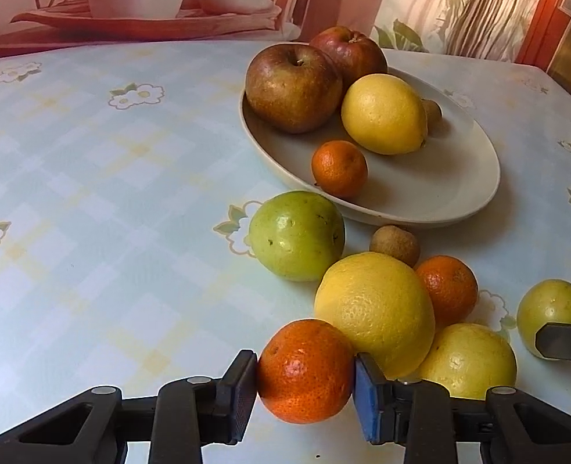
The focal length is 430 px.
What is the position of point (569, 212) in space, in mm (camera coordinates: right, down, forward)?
(230, -19, 298)

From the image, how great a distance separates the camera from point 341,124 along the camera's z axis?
0.295m

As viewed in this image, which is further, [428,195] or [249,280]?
[428,195]

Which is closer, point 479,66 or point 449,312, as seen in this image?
point 449,312

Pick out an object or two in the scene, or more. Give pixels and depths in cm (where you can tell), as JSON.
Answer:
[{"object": "small brown fruit", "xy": [395, 243]}, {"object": "small tangerine", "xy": [304, 372], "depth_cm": 12.5}, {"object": "paler yellow-green fruit", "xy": [471, 359], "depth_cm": 15.6}, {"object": "tablecloth", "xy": [49, 226], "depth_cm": 20.9}, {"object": "green apple", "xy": [296, 235], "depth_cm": 19.3}, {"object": "lemon", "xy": [383, 114], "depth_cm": 25.1}]

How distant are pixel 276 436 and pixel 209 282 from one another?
7.9 centimetres

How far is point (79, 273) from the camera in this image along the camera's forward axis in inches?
7.65

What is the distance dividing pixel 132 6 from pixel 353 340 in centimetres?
43.5

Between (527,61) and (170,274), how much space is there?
674 millimetres

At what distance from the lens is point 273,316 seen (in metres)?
0.198

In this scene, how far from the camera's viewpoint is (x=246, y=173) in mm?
257

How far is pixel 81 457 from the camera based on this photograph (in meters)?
0.063

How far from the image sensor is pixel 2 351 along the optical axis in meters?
0.160

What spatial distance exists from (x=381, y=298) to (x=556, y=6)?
66.3 cm

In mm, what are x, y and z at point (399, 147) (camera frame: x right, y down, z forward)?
(70, -53, 261)

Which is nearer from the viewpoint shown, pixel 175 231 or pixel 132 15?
pixel 175 231

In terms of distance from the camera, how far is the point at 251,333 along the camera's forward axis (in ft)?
0.625

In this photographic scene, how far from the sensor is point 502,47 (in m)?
0.569
